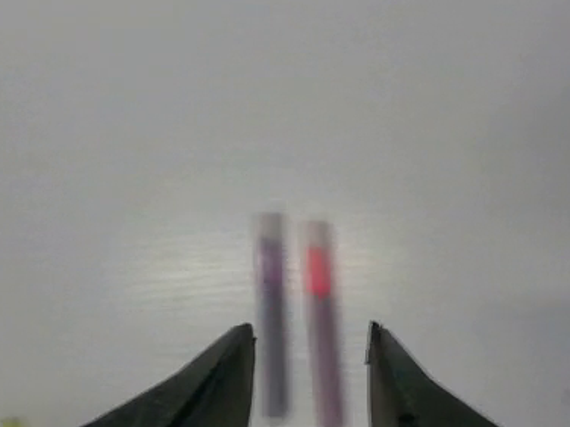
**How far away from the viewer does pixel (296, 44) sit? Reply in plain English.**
Estimated at 36.1 cm.

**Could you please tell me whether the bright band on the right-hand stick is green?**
No, it's red.

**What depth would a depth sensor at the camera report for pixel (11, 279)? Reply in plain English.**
Maybe 42.9 cm.

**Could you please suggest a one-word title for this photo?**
Gripper

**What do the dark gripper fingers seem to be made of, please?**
They seem to be made of black plastic or rubber, though the blur makes it hard to be certain.

